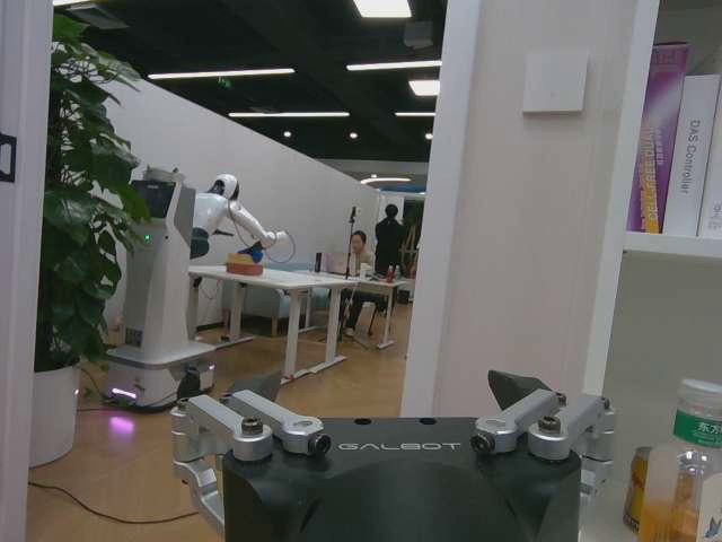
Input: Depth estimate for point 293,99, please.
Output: Close to 6.88 metres.
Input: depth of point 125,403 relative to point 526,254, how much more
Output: Just about 1.73 metres.
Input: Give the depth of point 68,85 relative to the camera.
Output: About 1.71 metres from the camera.
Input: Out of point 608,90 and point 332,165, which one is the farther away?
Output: Point 332,165 is further.
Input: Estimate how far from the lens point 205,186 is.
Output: I'd say 4.32 metres.
